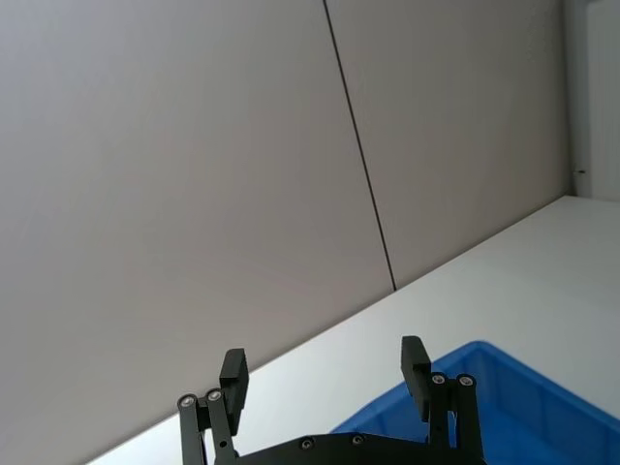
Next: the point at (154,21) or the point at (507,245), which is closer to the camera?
Closer: the point at (154,21)

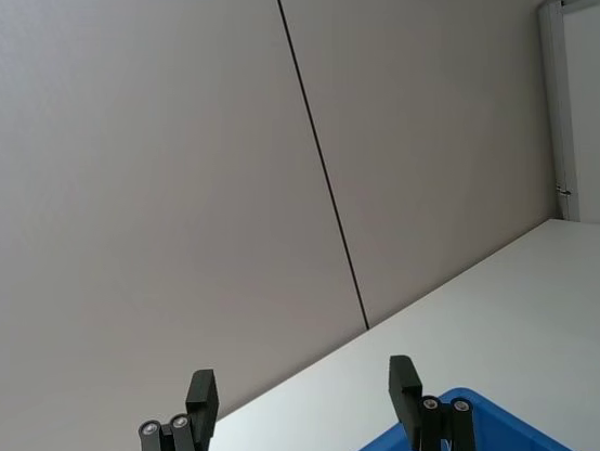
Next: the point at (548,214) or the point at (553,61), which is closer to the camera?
Closer: the point at (553,61)

